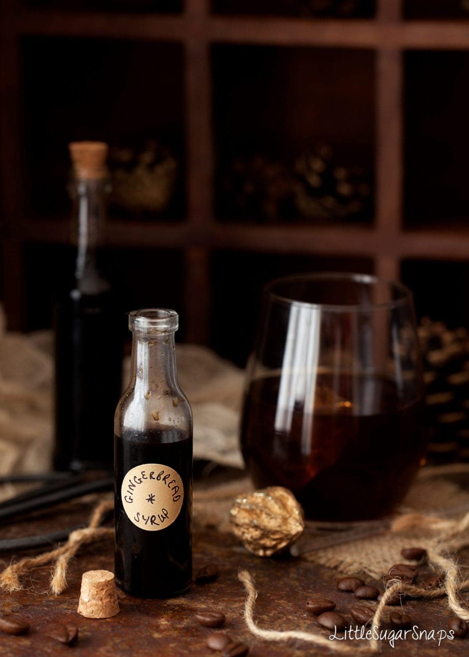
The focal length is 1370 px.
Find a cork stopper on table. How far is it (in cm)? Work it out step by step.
Pixel: (98, 595)
Edge pixels: (98, 570), (99, 617)
Apparent size = √((99 − 98)² + (617 − 570)²) = 47 px
Real size ≈ 2.1 cm
Depth = focal length × real size / apparent size = 1370 × 2.1 / 47 = 61.2 cm
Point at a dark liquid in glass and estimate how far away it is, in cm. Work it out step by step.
Pixel: (336, 445)
Edge pixels: (242, 435), (422, 456)
Apparent size = √((422 − 242)² + (456 − 435)²) = 181 px
Real size ≈ 8.8 cm
Depth = focal length × real size / apparent size = 1370 × 8.8 / 181 = 66.6 cm
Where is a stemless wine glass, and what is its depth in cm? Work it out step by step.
Pixel: (336, 394)
Edge pixels: (333, 273), (337, 518)
Apparent size = √((337 − 333)² + (518 − 273)²) = 245 px
Real size ≈ 11.9 cm
Depth = focal length × real size / apparent size = 1370 × 11.9 / 245 = 66.5 cm
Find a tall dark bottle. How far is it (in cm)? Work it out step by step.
Pixel: (88, 328)
Edge pixels: (85, 468), (90, 142)
Apparent size = √((90 − 85)² + (468 − 142)²) = 326 px
Real size ≈ 17.6 cm
Depth = focal length × real size / apparent size = 1370 × 17.6 / 326 = 74.0 cm
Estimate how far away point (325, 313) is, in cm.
66.3
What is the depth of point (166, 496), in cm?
60.8
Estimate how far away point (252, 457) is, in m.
0.685
